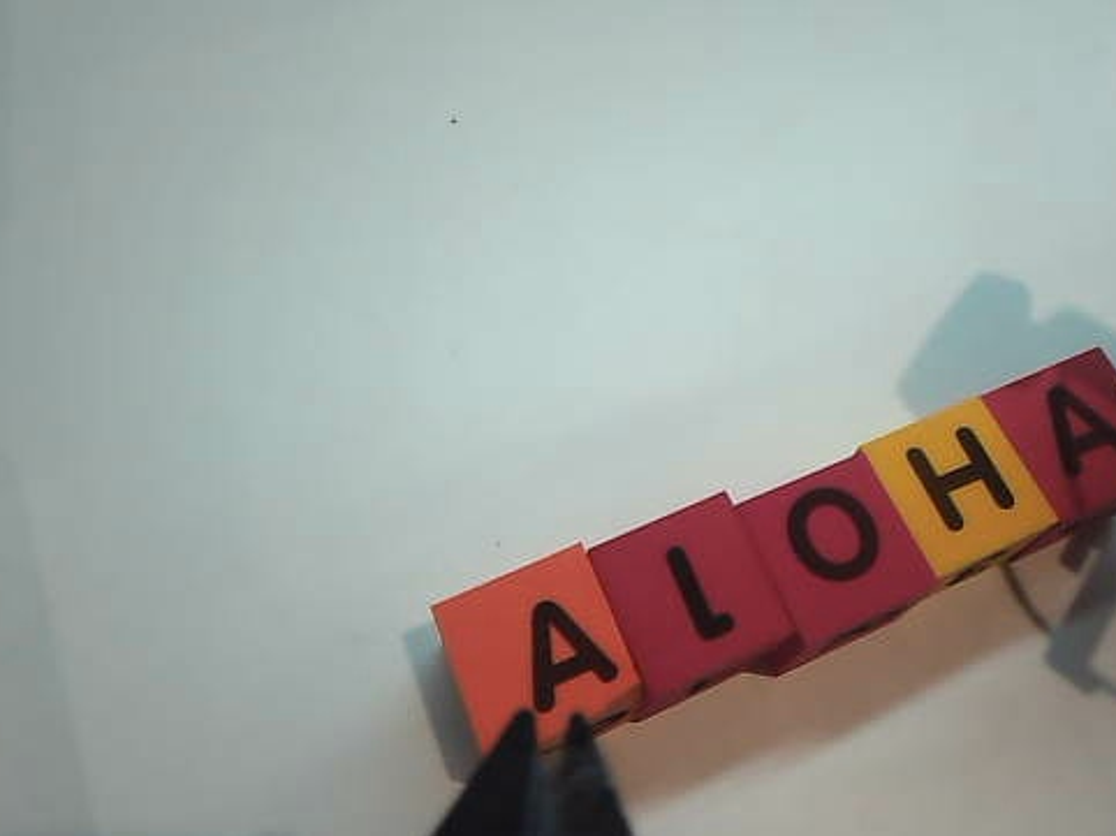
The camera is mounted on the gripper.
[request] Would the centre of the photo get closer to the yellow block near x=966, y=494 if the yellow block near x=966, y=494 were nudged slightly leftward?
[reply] yes
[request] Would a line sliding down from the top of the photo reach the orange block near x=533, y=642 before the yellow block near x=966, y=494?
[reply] no
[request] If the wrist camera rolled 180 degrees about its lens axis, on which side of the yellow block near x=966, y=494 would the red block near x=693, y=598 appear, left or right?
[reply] right
